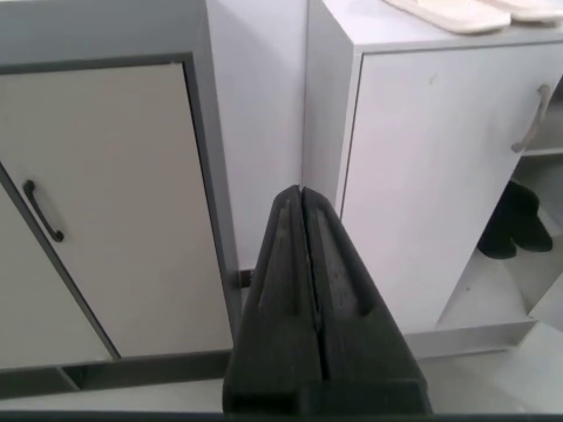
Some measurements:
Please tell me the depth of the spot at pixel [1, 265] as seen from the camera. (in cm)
52.5 cm
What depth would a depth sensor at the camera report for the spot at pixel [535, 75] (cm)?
42.9 cm
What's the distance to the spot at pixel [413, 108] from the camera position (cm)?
43.7 cm
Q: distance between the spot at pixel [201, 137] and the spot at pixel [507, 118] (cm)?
36.3 cm
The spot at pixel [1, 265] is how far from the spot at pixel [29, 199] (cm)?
15.1 cm
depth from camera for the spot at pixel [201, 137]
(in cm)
43.8 cm
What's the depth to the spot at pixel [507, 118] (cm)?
46.2 cm
